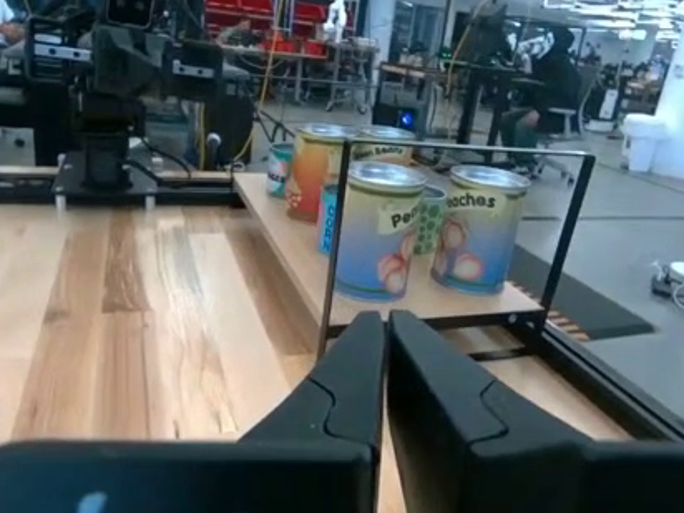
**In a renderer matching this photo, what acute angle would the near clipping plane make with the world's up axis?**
23°

